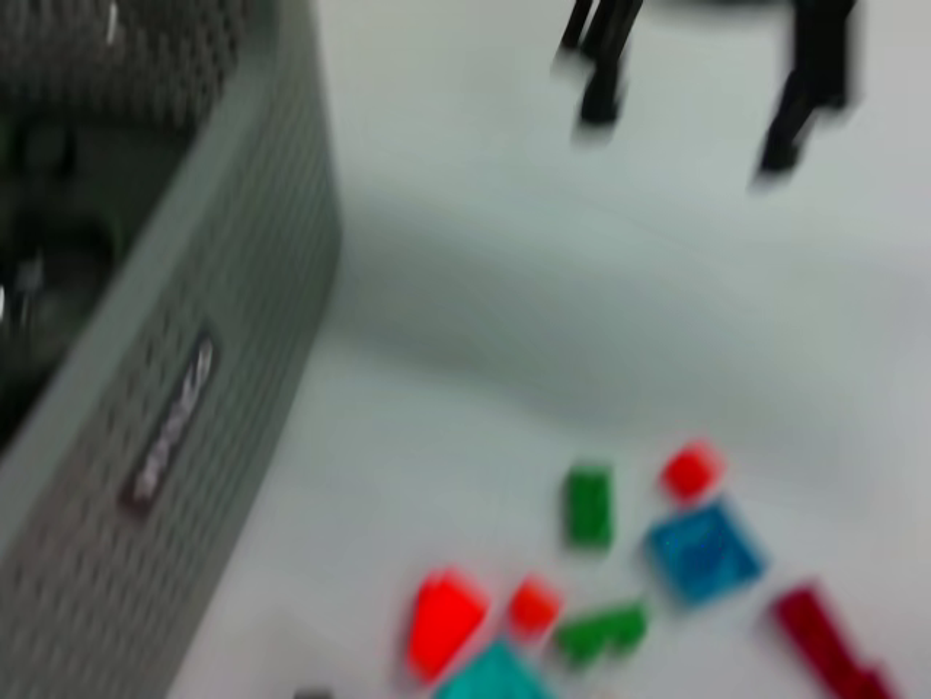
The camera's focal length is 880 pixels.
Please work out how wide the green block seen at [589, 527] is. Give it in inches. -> 0.6in
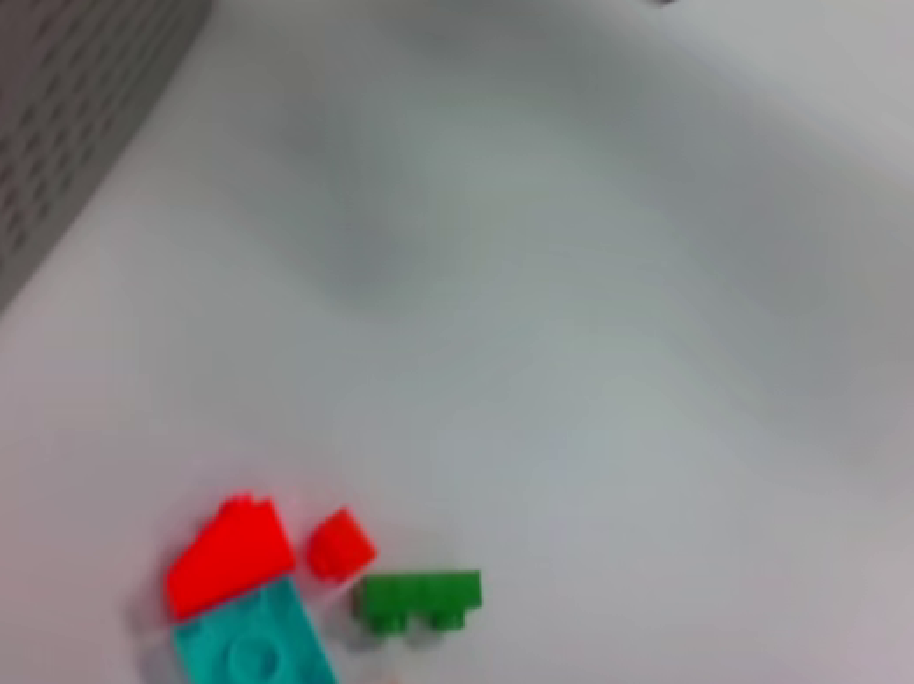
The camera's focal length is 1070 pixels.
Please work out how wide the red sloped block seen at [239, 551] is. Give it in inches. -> 0.7in
